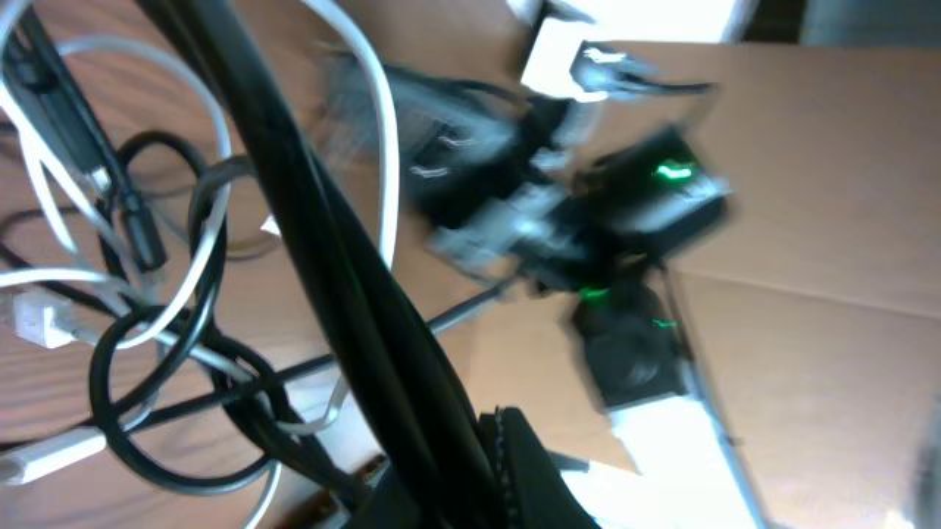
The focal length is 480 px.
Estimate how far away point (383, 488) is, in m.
0.06
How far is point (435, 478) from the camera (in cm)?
6.7
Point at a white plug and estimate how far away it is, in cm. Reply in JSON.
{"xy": [40, 309], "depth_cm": 24.0}
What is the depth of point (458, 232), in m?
0.24
